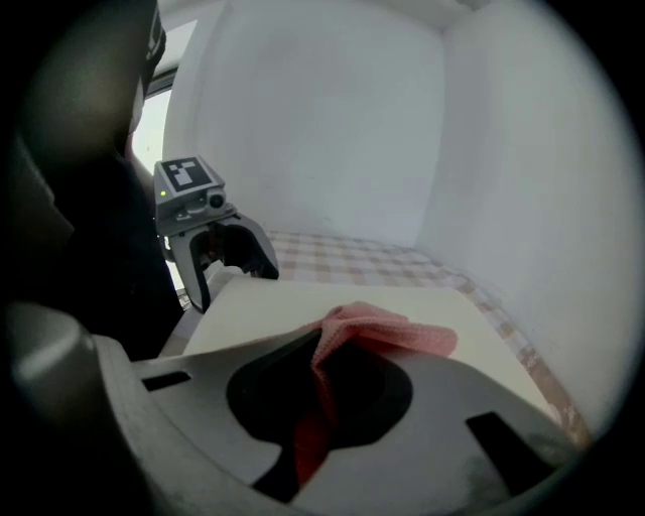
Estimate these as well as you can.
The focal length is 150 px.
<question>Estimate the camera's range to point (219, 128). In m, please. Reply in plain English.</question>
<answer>From the viewpoint of this photo, point (219, 128) is 0.385 m away.</answer>
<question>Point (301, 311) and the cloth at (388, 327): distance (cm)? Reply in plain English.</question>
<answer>As the crow flies, point (301, 311) to the cloth at (388, 327) is 8.7 cm.</answer>
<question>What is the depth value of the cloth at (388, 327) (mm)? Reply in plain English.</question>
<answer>In this image, the depth of the cloth at (388, 327) is roughly 88 mm.</answer>
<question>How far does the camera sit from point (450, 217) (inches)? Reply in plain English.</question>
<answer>In this image, the depth of point (450, 217) is roughly 17.5 in.</answer>
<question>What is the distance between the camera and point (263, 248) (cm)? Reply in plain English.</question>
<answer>Point (263, 248) has a depth from the camera of 18.1 cm.</answer>
